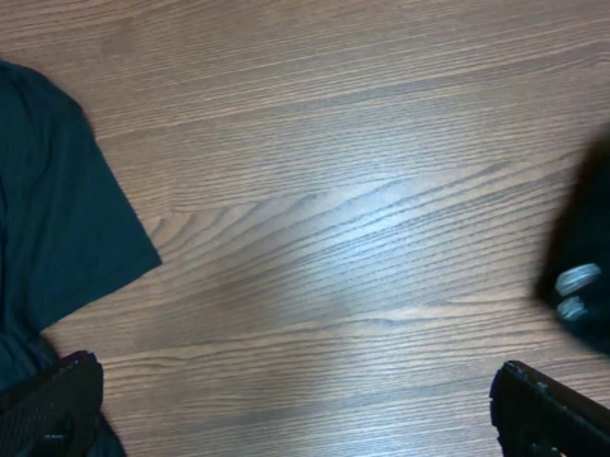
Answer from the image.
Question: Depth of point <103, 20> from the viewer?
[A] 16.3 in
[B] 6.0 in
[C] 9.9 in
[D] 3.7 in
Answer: A

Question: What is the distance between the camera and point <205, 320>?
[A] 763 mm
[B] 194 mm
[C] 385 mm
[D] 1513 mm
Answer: C

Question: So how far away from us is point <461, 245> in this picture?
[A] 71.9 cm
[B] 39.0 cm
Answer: B

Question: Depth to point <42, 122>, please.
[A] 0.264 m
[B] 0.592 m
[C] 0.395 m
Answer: C

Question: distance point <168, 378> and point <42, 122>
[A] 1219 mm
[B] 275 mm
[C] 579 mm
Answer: B

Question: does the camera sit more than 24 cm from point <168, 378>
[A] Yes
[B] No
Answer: A

